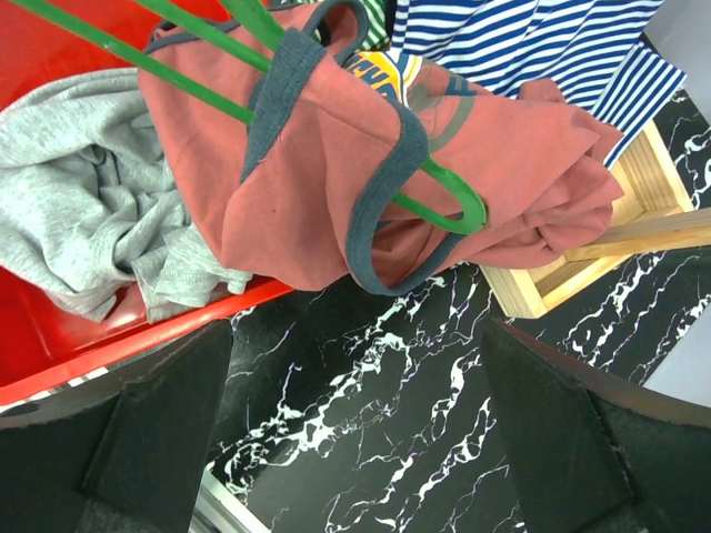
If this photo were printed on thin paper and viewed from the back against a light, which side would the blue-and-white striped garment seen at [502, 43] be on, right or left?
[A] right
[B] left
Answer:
[B] left
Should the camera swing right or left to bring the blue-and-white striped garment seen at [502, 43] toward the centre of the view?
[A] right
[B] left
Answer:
[A] right
